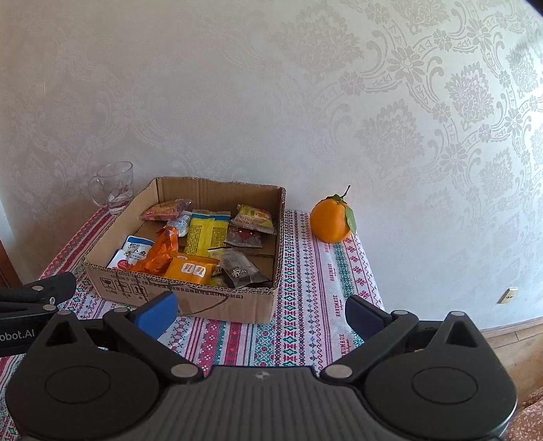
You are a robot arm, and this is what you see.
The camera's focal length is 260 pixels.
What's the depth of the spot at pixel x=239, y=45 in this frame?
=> 0.383 meters
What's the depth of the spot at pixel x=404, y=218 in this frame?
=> 0.558 meters
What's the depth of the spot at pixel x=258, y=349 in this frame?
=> 0.282 meters
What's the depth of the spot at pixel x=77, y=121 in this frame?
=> 0.438 meters
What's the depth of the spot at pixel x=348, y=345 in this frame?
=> 0.293 meters
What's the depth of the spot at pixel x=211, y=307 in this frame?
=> 0.282 meters
